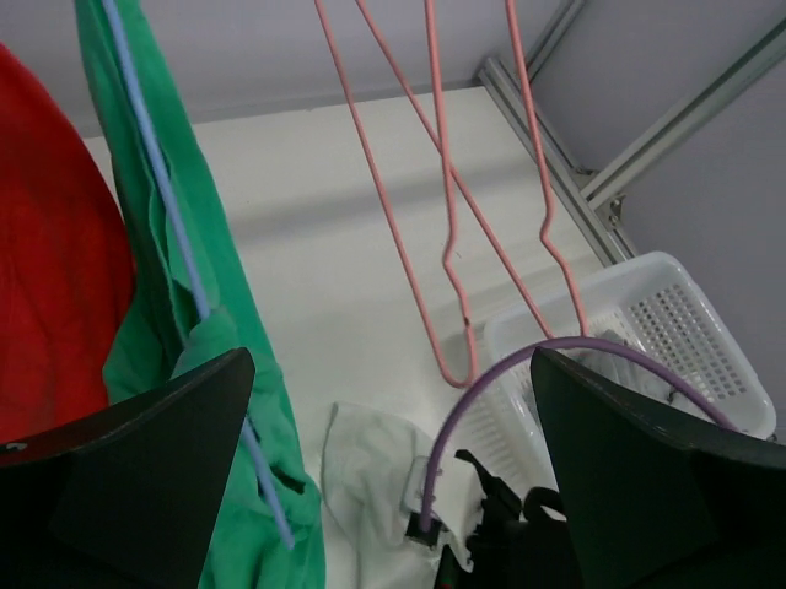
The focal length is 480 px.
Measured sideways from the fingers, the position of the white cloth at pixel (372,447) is 2.4cm left.
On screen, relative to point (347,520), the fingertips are higher.
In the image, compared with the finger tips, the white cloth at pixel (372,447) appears lower.
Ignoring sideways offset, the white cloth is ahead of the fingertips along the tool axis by 13.1cm.
